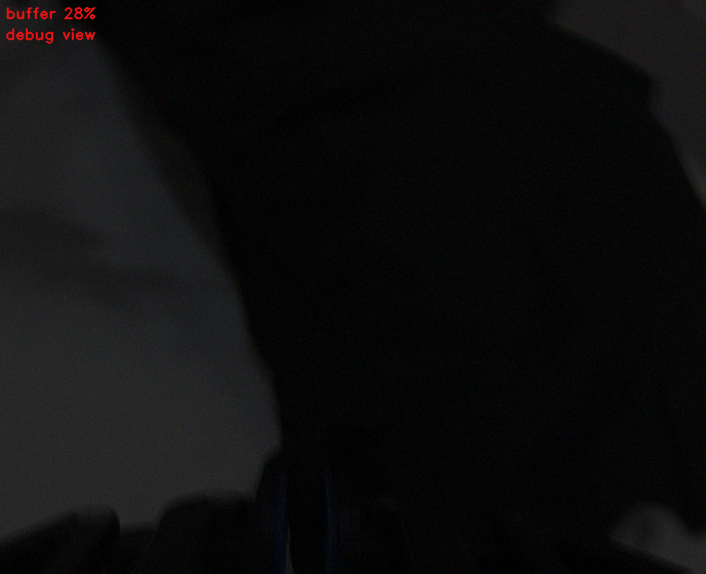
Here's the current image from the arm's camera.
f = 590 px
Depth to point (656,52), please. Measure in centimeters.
The z-distance from the camera to point (656,52) is 115.9 cm.
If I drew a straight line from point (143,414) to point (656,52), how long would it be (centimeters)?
The actual distance between point (143,414) and point (656,52) is close to 137.3 cm.
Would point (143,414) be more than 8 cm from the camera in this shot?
Yes
